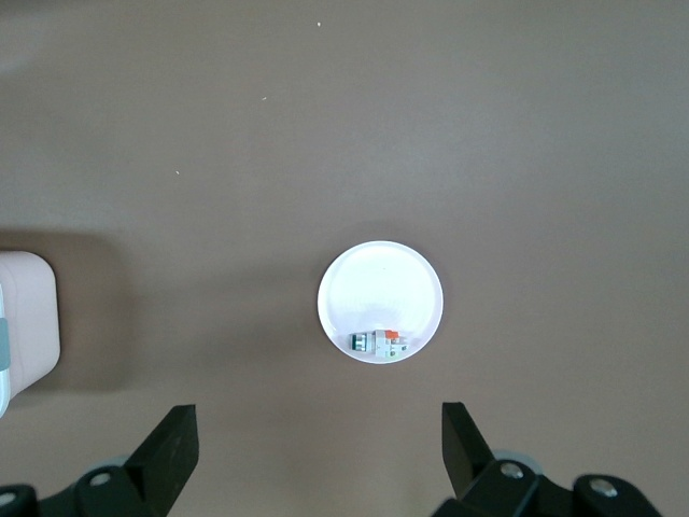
the round white plate at [379, 285] width estimate (centimeters) = 19
viewer distance to the round white plate at [379, 285] (centimeters) = 62
